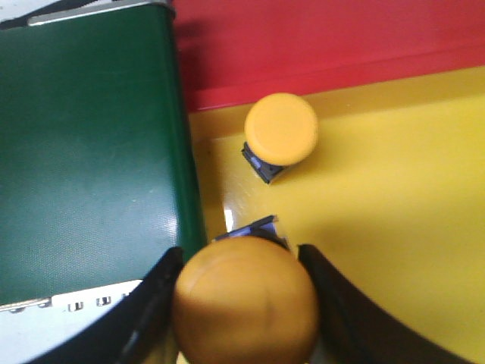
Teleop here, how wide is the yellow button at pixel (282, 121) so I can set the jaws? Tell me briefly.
Approximately 0.036 metres.
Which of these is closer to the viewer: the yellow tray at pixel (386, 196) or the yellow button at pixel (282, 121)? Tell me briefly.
The yellow button.
